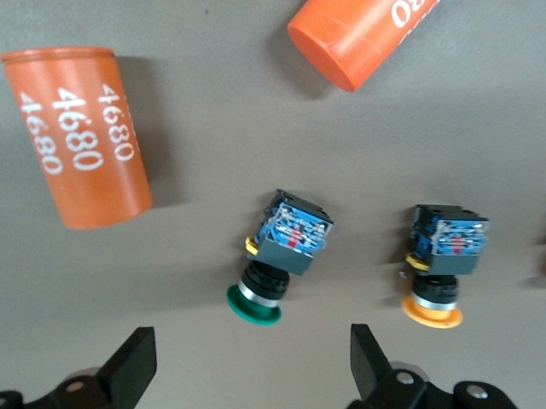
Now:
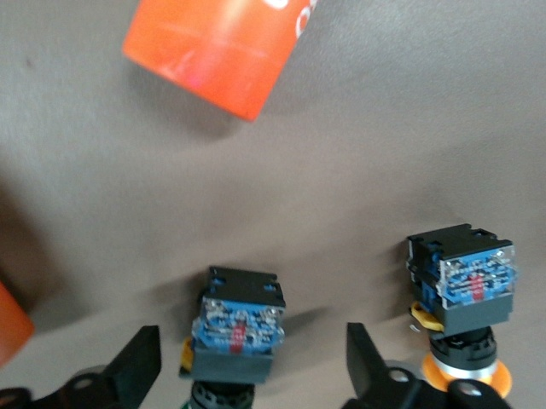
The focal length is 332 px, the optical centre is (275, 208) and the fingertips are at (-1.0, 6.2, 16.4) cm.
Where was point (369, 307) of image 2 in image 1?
[376, 250]
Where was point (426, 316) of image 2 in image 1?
[418, 261]
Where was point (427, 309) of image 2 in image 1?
[419, 256]
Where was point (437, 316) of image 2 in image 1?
[425, 261]
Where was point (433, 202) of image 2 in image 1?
[441, 184]
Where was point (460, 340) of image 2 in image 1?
[436, 280]
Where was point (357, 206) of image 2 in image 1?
[389, 173]
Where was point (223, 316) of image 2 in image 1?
[292, 219]
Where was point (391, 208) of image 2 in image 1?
[412, 180]
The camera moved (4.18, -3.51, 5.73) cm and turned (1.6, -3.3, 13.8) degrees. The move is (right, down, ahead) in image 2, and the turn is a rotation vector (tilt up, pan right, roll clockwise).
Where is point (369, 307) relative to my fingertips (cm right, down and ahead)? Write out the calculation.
Same point in image 1: (376, 250)
Lens distortion: small
Corrected for the turn = (376, 250) rotated by (-1.6, 3.3, -13.8) degrees = (406, 232)
Shift in y = 232 - 307 = -75 px
Pixels from centre = 232 - 208 = 24 px
Depth = (focal length · move down - pixels from centre · move ahead) / shift = (332 · (-3.51) - 24 · 5.73) / (-75) = (-1165.32 - 137.52) / (-75) = -1302.84 / (-75) = 17.4 cm
Right of the camera = (x - centre x) · depth / focal length = (369 - 275) · 17.4 / 332 = 4.9 cm
Down from the camera = (y - centre y) · depth / focal length = (307 - 208) · 17.4 / 332 = 5.2 cm
Offset = (right, down, depth) - fingertips = (4.9, 5.2, 17.4) - (-1.0, 6.2, 16.4) = (5.9, -1.0, 1.0) cm
Between the fingers? no
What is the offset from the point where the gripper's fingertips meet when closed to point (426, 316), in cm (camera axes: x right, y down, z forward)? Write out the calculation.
Same point in image 1: (418, 261)
Lens distortion: small
Corrected for the turn = (418, 261) rotated by (-1.6, 3.3, -13.8) degrees = (452, 233)
Shift in y = 233 - 316 = -83 px
Pixels from centre = 233 - 208 = 25 px
Depth = (focal length · move down - pixels from centre · move ahead) / shift = (332 · (-3.51) - 25 · 5.73) / (-83) = (-1165.32 - 143.25) / (-83) = -1308.57 / (-83) = 15.8 cm
Right of the camera = (x - centre x) · depth / focal length = (426 - 275) · 15.8 / 332 = 7.2 cm
Down from the camera = (y - centre y) · depth / focal length = (316 - 208) · 15.8 / 332 = 5.1 cm
Offset = (right, down, depth) - fingertips = (7.2, 5.1, 15.8) - (-1.0, 6.2, 16.4) = (8.2, -1.1, -0.6) cm
Between the fingers? no
